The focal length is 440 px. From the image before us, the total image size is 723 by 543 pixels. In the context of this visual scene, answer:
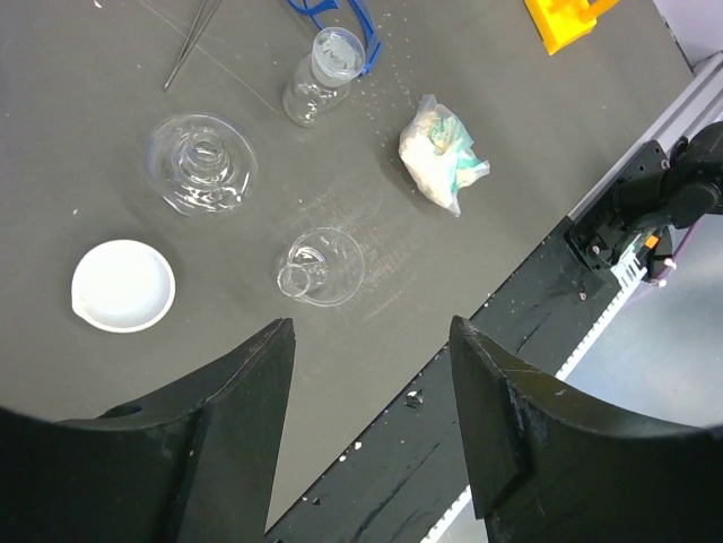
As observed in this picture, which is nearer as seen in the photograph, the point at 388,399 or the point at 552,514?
the point at 552,514

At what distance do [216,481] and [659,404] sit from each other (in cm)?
60.5

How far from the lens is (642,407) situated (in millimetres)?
520

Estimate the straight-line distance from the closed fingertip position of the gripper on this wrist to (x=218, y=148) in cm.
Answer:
21.3

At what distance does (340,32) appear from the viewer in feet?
1.014

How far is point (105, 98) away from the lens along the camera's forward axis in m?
0.332

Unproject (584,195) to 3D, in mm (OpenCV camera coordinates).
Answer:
(253, -90, 510)

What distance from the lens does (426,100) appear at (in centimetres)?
42.5

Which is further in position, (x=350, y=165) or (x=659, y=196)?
(x=659, y=196)

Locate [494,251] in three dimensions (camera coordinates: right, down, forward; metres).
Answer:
(0.132, -0.021, 0.458)

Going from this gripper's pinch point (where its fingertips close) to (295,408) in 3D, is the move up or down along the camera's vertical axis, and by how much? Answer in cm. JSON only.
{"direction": "down", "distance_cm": 9.6}

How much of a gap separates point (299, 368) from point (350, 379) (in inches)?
1.87

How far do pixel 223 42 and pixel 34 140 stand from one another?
16.3 cm

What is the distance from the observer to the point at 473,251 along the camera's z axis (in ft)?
1.473

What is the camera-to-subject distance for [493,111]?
0.468 metres

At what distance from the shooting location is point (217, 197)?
31.0cm

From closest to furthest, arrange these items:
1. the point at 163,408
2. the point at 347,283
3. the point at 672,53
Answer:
1. the point at 163,408
2. the point at 347,283
3. the point at 672,53

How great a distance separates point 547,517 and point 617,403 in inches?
20.56

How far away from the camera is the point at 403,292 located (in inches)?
16.42

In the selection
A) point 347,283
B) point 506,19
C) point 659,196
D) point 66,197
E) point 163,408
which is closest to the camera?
point 163,408

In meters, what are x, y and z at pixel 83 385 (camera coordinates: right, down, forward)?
(-0.206, 0.082, 0.317)

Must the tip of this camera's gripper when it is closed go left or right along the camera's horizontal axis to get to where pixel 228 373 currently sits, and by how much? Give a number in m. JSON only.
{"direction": "left", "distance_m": 0.031}

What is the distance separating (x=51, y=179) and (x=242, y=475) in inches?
12.66

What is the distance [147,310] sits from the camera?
0.318 metres

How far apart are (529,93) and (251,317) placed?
15.09 inches

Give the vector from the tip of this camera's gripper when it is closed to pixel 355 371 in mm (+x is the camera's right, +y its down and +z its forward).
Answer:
(-12, 69, 245)

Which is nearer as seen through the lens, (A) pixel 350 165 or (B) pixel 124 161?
(B) pixel 124 161
